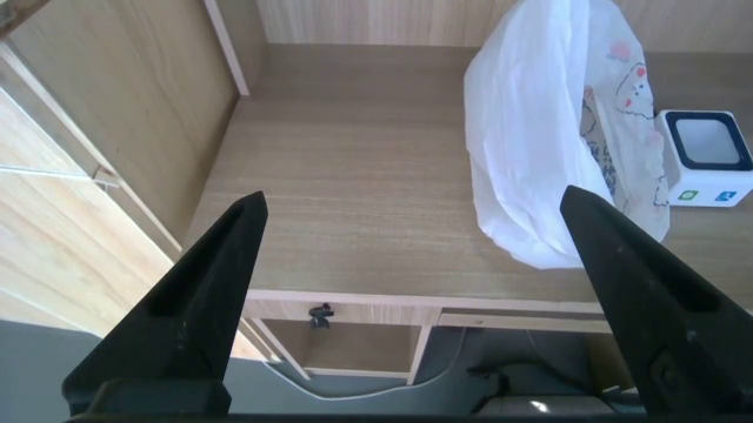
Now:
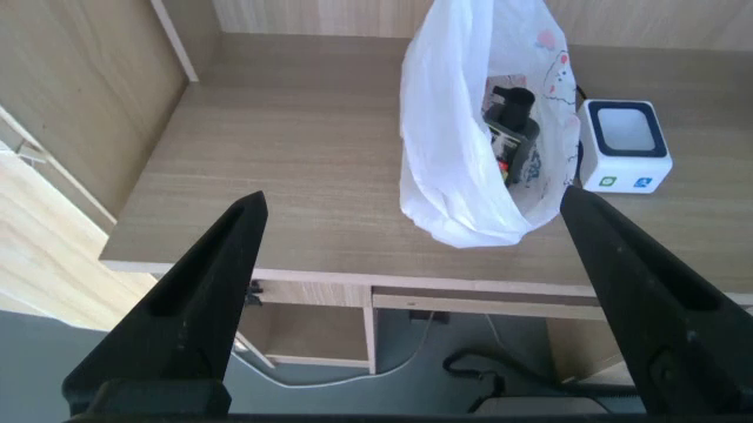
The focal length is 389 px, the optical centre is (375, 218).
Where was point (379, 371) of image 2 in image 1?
[416, 382]
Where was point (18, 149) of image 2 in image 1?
[94, 175]
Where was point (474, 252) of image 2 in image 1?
[557, 272]
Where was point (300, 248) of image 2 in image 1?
[377, 271]
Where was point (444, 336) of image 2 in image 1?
[480, 345]
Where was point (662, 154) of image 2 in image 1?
[748, 168]
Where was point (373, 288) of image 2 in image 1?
[444, 309]
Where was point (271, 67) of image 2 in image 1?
[321, 79]
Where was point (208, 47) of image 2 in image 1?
[257, 59]
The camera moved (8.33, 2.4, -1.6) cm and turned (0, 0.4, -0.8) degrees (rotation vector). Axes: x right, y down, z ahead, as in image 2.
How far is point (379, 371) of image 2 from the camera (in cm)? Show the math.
In image 1: (416, 382)
Lens distortion: small
Without the rotation = (416, 382) rotated by (0, -0.4, 0.8) degrees = (411, 382)
Disparity in x = 411 − 379 = 32 px
Pixels from centre = 411 − 375 = 36 px
Depth = (focal length × move right − pixels from centre × move ahead) ÷ disparity = (389 × 8.33 − 36 × (-1.6)) ÷ 32 = (3240.37 − (-57.6)) ÷ 32 = 3297.97 ÷ 32 = 103.1 cm
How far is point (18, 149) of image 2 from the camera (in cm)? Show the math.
In image 1: (94, 175)
Lens distortion: small
Without the rotation = (94, 175) rotated by (0, -0.4, 0.8) degrees = (90, 171)
Disparity in x = 90 − 18 = 72 px
Pixels from centre = 90 − 375 = -285 px
Depth = (focal length × move right − pixels from centre × move ahead) ÷ disparity = (389 × 8.33 − (-285) × (-1.6)) ÷ 72 = (3240.37 − 456) ÷ 72 = 2784.37 ÷ 72 = 38.7 cm
